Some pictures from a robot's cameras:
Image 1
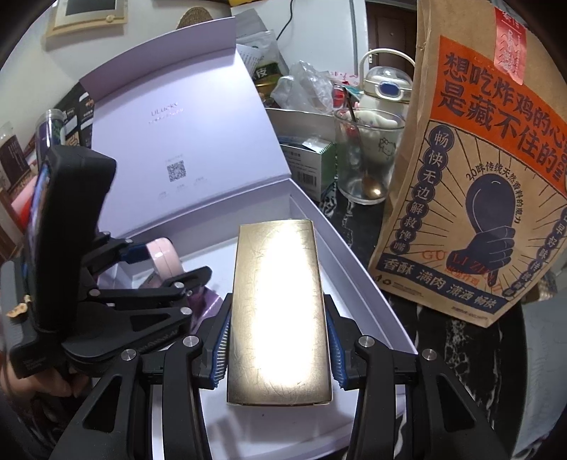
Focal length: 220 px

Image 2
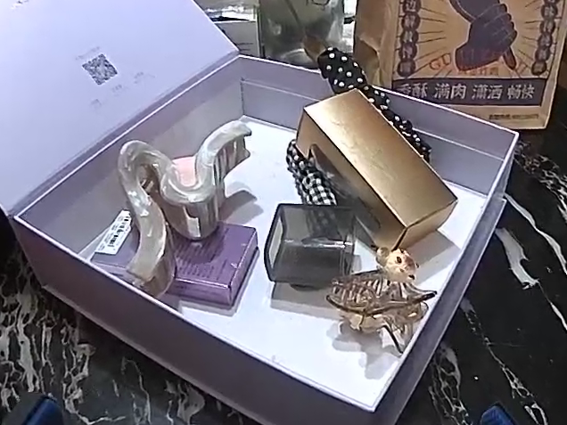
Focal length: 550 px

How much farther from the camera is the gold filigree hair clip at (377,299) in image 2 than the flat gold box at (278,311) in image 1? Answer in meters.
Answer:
0.170 meters.
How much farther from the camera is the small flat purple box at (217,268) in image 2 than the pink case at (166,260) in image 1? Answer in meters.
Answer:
0.149 meters.
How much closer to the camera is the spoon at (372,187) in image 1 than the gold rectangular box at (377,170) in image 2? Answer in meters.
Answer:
0.049 meters.
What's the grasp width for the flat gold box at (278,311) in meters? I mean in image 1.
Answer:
0.043 meters.
